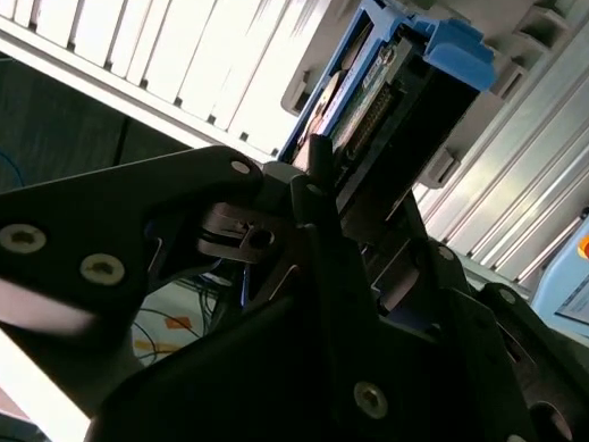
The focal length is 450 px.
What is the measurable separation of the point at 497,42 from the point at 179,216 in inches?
16.97

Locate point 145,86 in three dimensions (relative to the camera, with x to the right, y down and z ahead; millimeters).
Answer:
(-160, -145, 492)

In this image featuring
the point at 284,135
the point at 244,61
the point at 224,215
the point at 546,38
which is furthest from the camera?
the point at 284,135

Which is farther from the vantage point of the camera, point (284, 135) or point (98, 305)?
point (284, 135)

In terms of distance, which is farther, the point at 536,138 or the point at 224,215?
the point at 536,138

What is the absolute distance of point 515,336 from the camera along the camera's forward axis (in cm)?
11.0

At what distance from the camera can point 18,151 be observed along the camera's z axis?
1.472 meters

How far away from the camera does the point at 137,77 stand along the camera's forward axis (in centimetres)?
48.4

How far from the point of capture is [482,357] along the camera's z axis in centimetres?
8.5

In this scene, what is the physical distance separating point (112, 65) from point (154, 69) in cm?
4.5

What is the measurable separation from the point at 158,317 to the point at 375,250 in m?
1.573

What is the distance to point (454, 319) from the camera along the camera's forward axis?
0.306 ft

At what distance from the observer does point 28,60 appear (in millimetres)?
484

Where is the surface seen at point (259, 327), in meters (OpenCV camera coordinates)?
(-0.006, 0.019, 0.079)

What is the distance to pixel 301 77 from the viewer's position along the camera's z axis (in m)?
0.461

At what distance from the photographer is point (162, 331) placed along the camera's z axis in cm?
163.3

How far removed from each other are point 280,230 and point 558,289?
0.530 metres

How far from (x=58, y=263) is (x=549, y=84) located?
1.655ft

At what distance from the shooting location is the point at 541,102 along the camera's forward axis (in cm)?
45.7

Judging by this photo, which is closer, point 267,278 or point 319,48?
point 267,278

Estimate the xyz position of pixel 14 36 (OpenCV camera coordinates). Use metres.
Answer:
(-0.293, -0.193, 0.482)

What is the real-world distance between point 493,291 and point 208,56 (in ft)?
1.377

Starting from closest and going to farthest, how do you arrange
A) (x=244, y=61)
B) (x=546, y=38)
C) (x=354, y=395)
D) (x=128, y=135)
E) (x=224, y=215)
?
(x=354, y=395), (x=224, y=215), (x=546, y=38), (x=244, y=61), (x=128, y=135)
